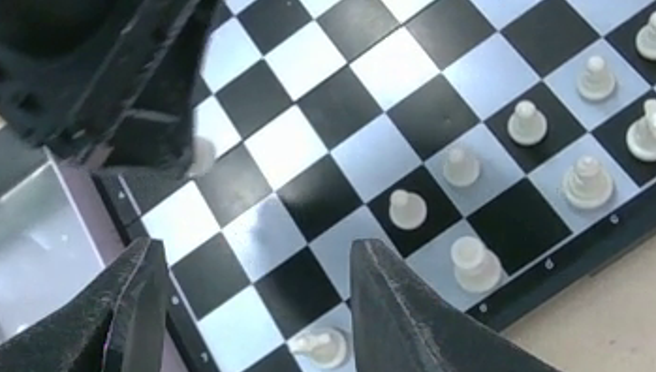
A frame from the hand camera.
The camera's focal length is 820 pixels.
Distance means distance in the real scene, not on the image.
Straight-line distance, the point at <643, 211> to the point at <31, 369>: 29.7 cm.
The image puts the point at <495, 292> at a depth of 34.2 cm.
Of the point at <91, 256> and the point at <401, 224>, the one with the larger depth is the point at <91, 256>.
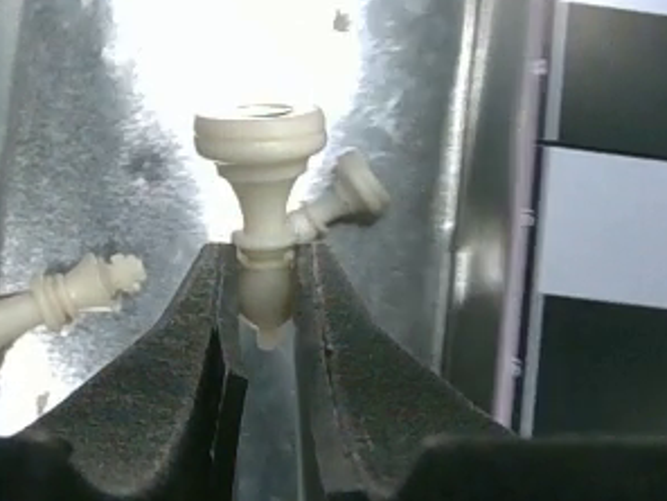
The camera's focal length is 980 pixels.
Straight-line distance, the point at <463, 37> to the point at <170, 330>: 14.2 cm.
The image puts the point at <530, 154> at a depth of 21.3 cm.
